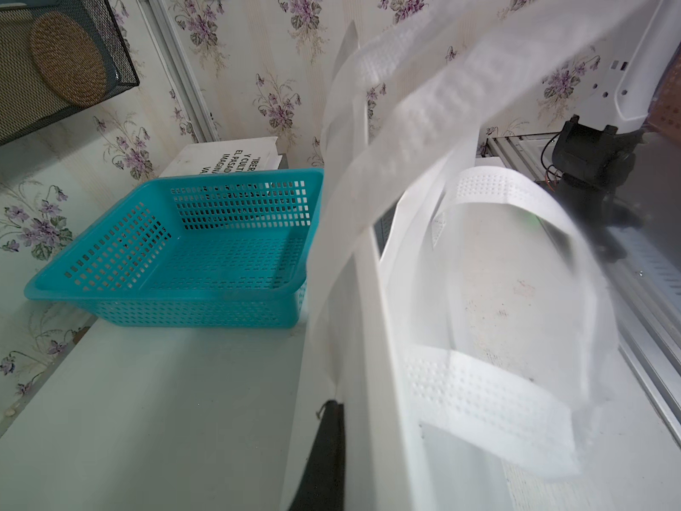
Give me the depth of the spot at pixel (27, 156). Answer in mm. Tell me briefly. Estimated at 416 millimeters.
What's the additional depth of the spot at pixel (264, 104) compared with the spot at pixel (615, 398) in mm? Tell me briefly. Just about 442 millimeters.
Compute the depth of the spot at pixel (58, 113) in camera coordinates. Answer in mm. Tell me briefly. Roughly 373 millimeters.
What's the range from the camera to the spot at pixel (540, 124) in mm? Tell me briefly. Depth: 685 millimeters.
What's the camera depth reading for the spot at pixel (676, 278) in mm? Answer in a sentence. The depth is 364 millimeters.
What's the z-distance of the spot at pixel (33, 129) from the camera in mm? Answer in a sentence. Its depth is about 345 millimeters.
